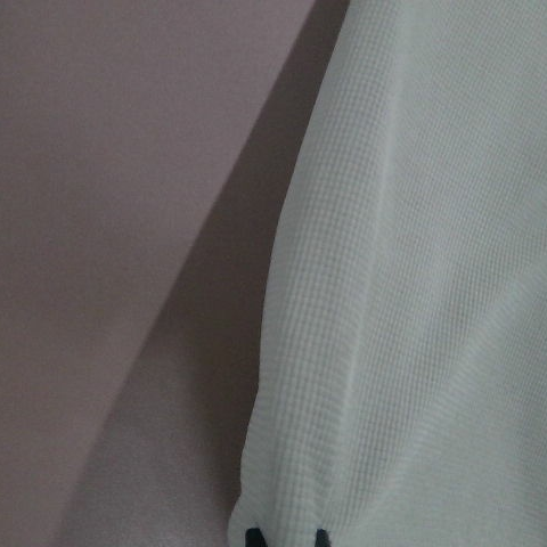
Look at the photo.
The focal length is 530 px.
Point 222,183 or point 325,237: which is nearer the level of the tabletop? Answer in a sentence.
Of point 222,183 and point 325,237, point 222,183 is lower.
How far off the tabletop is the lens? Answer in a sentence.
The camera is 19.0 cm above the tabletop.
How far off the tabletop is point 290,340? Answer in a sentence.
Point 290,340 is 3.6 cm above the tabletop.
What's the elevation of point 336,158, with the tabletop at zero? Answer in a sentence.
Point 336,158 is 2.4 cm above the tabletop.
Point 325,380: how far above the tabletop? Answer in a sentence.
Relative to the tabletop, the height of point 325,380 is 4.3 cm.
